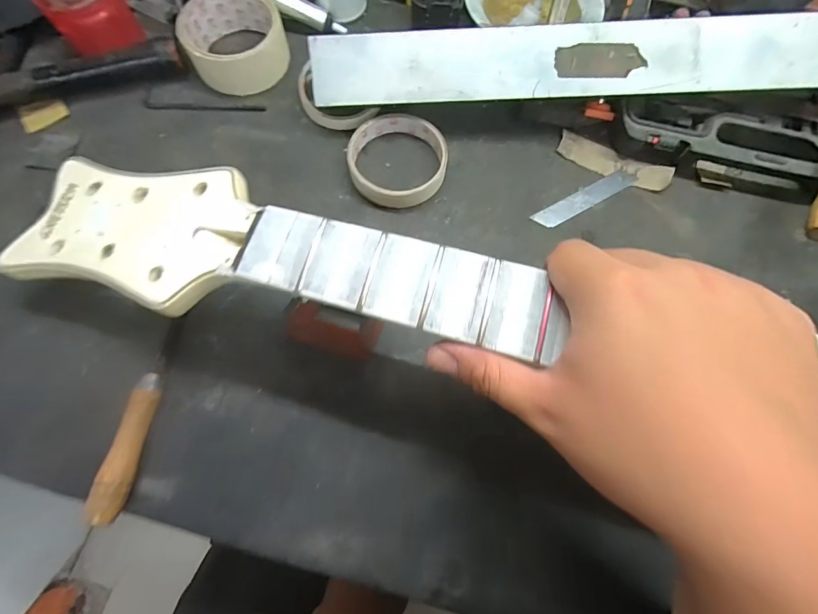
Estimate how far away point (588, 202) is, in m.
0.341
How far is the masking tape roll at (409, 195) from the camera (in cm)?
33.7
